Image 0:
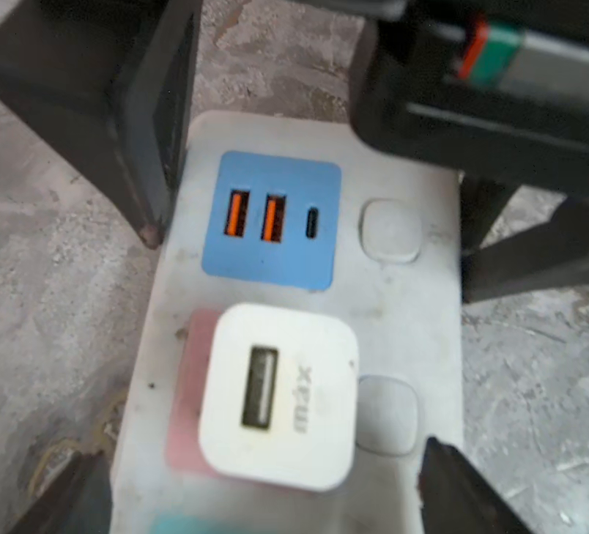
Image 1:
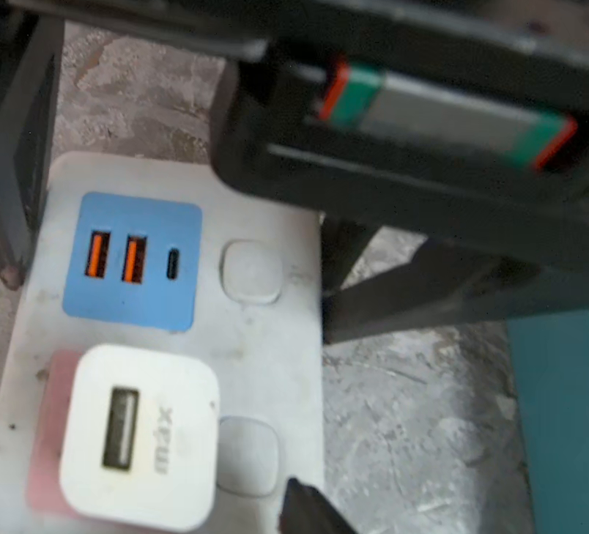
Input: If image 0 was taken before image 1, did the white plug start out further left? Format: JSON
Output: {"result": "no"}
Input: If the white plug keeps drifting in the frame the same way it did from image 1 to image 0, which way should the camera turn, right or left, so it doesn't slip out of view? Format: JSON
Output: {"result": "right"}
